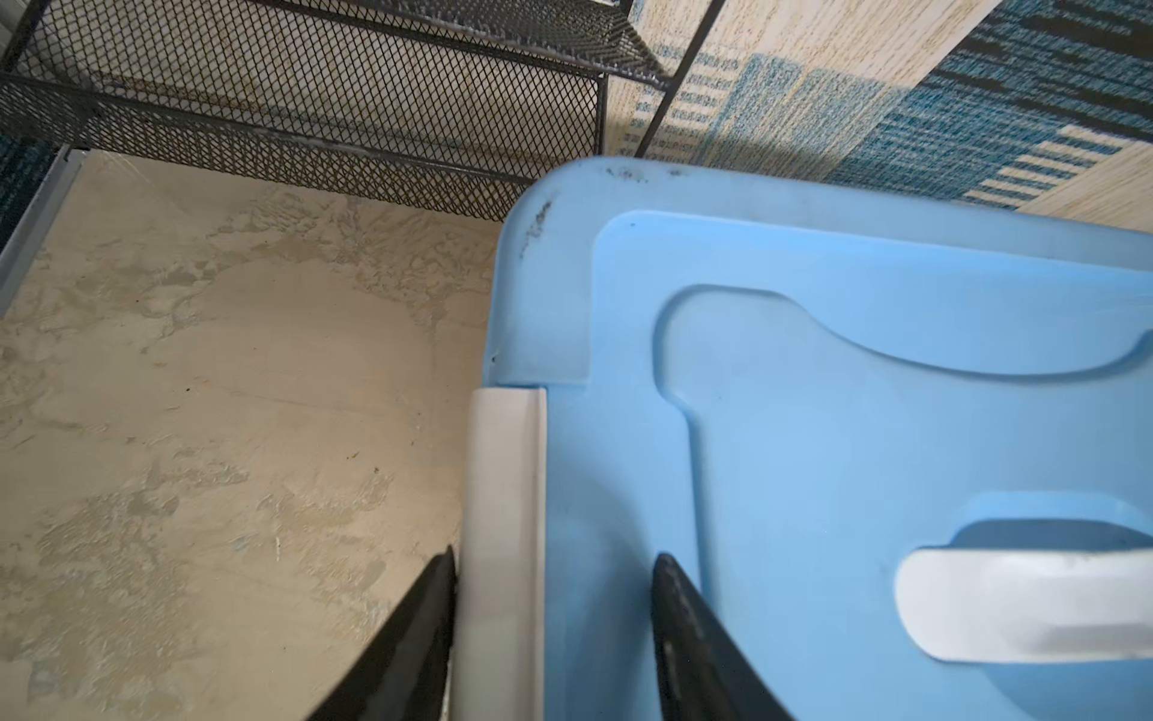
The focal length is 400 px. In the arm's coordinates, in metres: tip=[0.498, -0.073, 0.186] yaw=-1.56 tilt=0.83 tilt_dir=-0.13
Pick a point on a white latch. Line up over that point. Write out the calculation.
White latch: pixel (503, 486)
Where the gripper would land: (549, 581)
Error right in the image: about -0.013 m
Error up in the image: about 0.019 m
Image right, in the arm's axes = (cos(yaw), sin(yaw)) = (cos(-1.56), sin(-1.56)) = (0.011, -1.000)
Image up, in the arm's axes = (-sin(yaw), cos(yaw)) = (1.000, 0.011)
Move = error right * image right + error up * image up = -0.013 * (0.011, -1.000) + 0.019 * (1.000, 0.011) = (0.019, 0.013) m
Goal = tip + move = (0.498, -0.073) + (0.019, 0.013) = (0.517, -0.060) m
Length of the move = sqrt(0.019^2 + 0.013^2) = 0.023 m
Already lined up (within 0.02 m)? 0.023 >= 0.02, so no
